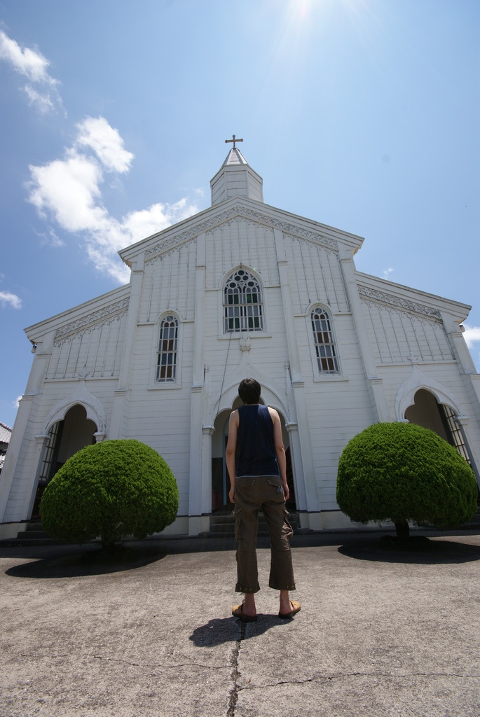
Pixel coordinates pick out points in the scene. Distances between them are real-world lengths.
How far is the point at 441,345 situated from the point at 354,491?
7.84 meters

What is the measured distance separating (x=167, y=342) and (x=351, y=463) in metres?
8.02

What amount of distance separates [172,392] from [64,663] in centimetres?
960

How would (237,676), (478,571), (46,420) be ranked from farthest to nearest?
(46,420)
(478,571)
(237,676)

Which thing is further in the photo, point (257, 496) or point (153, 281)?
point (153, 281)

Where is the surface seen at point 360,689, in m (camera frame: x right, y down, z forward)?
(0.63, 1.74, 1.87)

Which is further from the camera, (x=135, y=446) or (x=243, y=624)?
(x=135, y=446)

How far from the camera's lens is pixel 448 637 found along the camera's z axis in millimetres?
2506

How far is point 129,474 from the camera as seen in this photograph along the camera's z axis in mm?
6707

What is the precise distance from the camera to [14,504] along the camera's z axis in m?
10.8

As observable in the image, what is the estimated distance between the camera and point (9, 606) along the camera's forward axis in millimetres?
3924

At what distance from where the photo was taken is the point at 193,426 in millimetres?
11070

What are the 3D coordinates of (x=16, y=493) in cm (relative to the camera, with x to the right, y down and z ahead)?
(-685, 413, 1089)

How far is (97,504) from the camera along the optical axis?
625 centimetres

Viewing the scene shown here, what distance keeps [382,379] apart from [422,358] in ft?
5.47

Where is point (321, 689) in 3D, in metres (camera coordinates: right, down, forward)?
(0.43, 1.75, 1.88)

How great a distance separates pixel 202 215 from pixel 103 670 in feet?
48.9

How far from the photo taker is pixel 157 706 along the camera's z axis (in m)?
1.79

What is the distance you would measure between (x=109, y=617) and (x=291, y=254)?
1301cm

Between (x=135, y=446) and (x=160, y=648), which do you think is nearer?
(x=160, y=648)

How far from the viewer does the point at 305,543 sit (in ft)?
25.9

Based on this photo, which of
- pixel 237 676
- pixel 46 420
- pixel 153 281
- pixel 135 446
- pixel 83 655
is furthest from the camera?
pixel 153 281

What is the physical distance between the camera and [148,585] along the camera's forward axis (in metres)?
4.54
